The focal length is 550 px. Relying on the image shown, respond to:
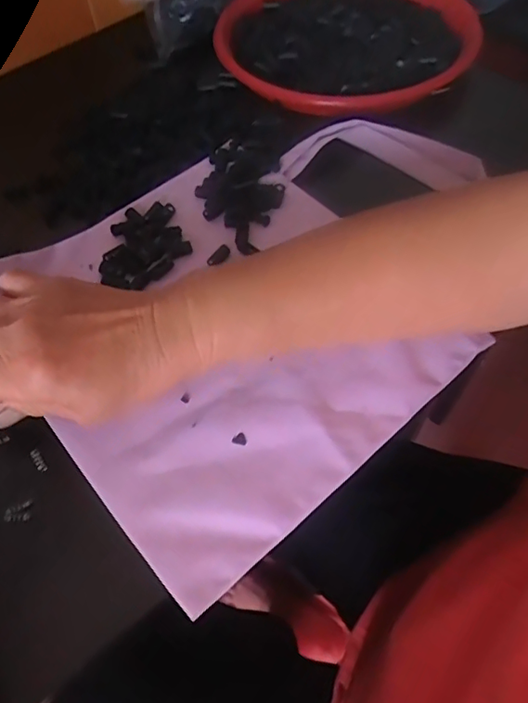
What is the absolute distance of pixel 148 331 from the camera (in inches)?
11.03

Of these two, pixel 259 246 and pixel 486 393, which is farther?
pixel 486 393

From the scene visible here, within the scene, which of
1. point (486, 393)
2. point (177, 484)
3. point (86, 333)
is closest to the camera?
point (86, 333)

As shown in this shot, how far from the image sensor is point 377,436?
324mm

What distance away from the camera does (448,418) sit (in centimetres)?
114.9

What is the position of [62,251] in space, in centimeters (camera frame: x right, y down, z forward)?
(-14.8, -7.3, 39.4)

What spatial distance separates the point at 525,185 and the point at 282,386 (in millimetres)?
170

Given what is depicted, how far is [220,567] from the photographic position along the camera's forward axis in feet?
0.931

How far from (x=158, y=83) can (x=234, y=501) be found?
1.267 ft

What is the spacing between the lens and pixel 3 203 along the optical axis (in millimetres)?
436

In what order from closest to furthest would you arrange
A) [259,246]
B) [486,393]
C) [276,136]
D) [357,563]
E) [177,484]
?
[177,484] < [259,246] < [276,136] < [357,563] < [486,393]

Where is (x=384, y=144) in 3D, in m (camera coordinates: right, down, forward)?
(0.096, -0.167, 0.440)

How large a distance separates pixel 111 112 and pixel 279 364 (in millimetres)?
297

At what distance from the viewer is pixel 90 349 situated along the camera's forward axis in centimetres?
27.0

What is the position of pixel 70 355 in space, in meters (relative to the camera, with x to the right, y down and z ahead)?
(-0.095, 0.002, 0.265)

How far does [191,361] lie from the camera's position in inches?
11.27

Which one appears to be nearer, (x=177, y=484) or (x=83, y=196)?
(x=177, y=484)

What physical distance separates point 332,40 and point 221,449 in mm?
380

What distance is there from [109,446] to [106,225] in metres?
0.176

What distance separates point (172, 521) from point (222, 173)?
10.64 inches

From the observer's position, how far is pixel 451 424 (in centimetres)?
115.9

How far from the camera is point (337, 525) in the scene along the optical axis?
0.545m

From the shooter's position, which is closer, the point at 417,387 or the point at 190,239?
the point at 417,387
